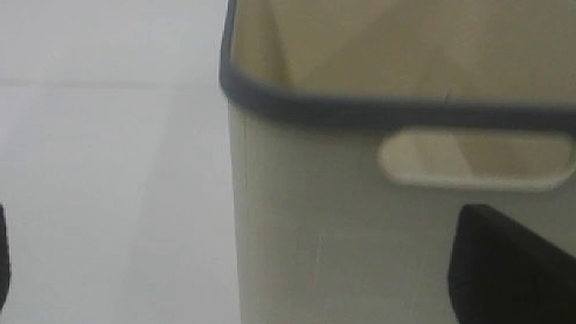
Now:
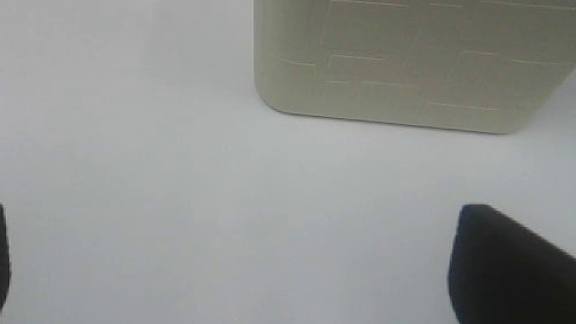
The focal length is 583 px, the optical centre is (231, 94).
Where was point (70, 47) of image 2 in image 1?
[28, 289]
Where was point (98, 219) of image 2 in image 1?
out of view
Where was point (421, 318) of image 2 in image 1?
out of view
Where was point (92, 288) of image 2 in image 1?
out of view
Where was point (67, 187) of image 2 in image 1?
out of view
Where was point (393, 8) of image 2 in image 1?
[390, 237]
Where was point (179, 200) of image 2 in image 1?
out of view
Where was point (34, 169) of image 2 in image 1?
out of view
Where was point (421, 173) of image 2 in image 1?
out of view
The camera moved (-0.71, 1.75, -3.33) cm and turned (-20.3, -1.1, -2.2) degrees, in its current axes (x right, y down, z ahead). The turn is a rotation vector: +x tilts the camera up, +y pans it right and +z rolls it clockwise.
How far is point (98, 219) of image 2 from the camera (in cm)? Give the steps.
Same point in image 1: out of view, so can't triangulate
Depth by eye ≈ 38.5 cm
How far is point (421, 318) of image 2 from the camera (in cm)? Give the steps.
Same point in image 1: out of view, so can't triangulate
Depth by eye ≈ 35.4 cm
